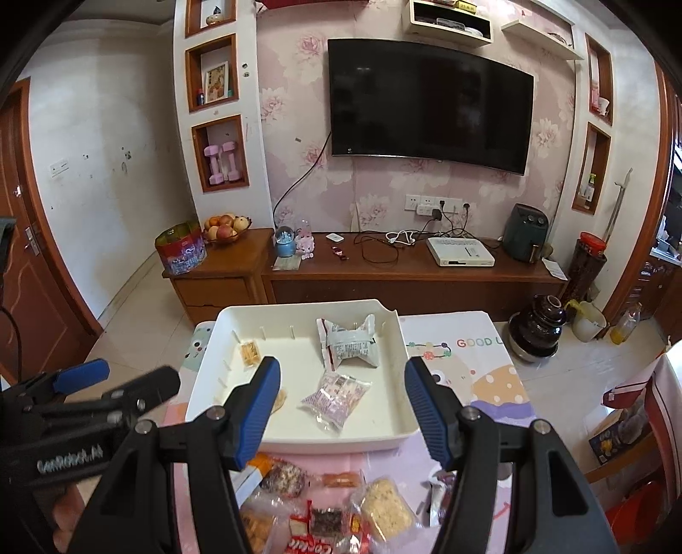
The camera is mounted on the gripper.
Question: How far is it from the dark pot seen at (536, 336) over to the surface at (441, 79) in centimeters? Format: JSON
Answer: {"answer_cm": 134.6}

